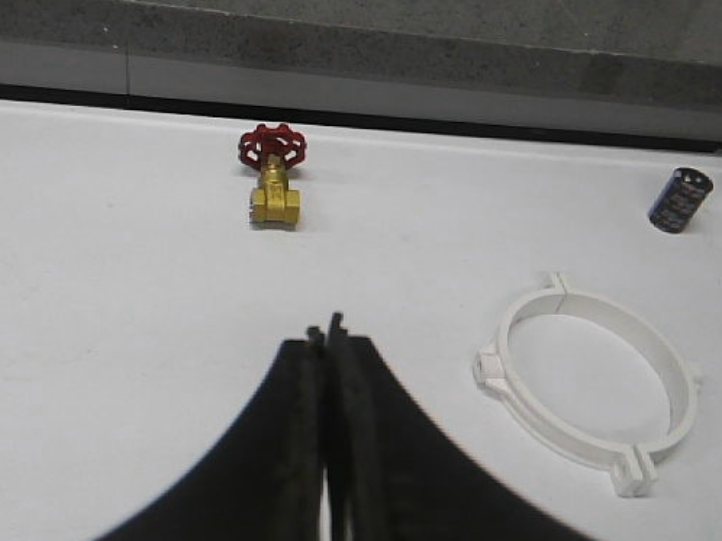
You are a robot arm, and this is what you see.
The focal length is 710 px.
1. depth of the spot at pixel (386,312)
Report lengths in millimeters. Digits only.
476
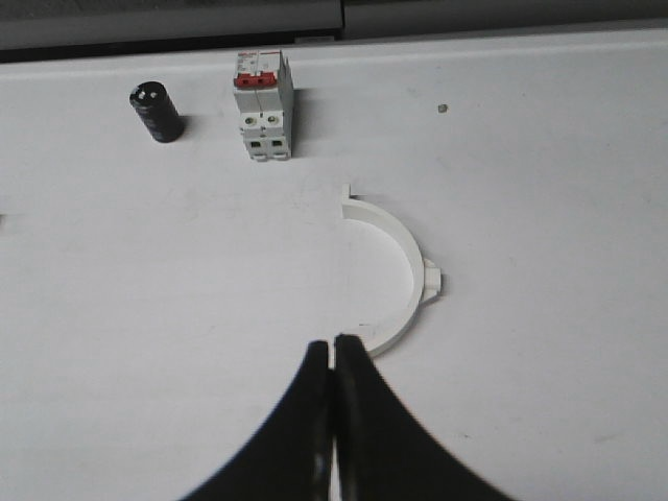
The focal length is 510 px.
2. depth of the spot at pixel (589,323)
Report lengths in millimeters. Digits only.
349
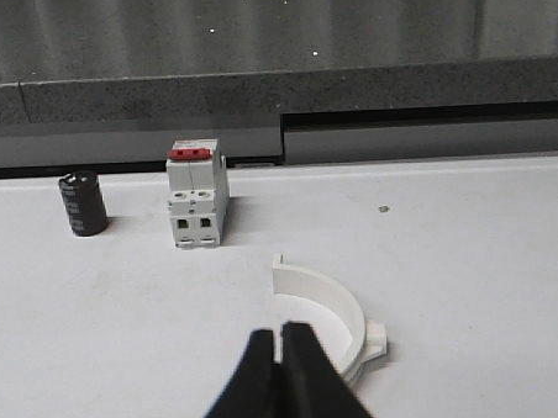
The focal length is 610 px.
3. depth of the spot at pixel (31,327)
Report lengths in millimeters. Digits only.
399
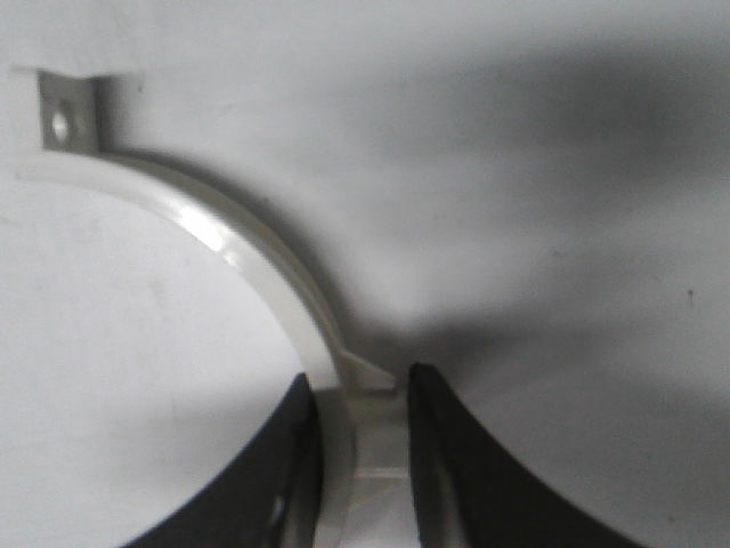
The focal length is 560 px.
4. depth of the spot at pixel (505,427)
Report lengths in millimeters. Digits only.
134
